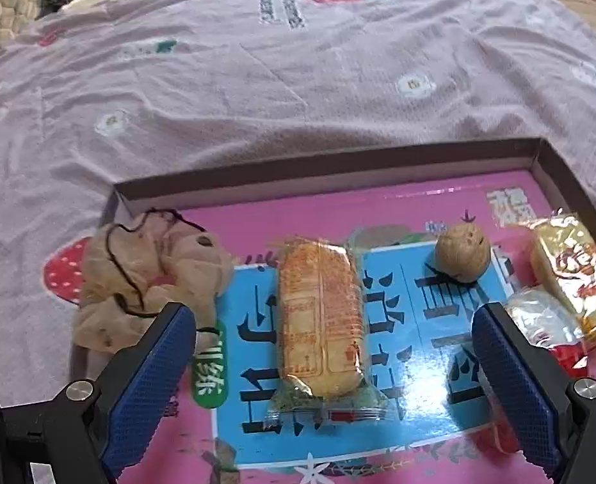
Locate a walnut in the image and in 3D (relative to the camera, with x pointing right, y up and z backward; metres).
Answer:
(463, 254), at (0.086, -0.008, -0.196)

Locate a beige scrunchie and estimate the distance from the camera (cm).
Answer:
[146,273], 17.4 cm

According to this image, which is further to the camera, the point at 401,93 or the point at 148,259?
the point at 401,93

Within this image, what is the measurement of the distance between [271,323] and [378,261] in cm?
7.1

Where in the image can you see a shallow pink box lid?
(344, 165)

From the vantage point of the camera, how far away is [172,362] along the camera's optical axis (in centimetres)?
10.6

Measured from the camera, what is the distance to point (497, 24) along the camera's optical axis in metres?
0.386

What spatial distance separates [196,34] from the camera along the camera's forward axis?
0.410m

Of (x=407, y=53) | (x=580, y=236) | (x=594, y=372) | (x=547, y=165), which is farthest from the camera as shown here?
(x=407, y=53)

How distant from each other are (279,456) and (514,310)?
129 mm

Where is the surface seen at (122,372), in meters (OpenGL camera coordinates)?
(-0.043, -0.032, -0.086)

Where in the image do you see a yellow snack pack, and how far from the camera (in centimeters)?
(577, 273), 17.7 centimeters

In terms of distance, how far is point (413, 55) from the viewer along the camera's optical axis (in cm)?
34.3

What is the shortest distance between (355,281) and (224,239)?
93 mm

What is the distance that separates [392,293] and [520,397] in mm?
136

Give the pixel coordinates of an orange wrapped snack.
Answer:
[321, 314]

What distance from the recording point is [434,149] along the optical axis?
0.245 m

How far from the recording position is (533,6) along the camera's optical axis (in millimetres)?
435

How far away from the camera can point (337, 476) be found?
162mm

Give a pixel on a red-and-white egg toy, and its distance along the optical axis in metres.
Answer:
[543,327], 0.144 metres

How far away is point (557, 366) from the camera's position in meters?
0.077

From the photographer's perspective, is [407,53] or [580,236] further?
[407,53]

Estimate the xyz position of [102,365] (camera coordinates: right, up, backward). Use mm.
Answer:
(-107, -69, -190)
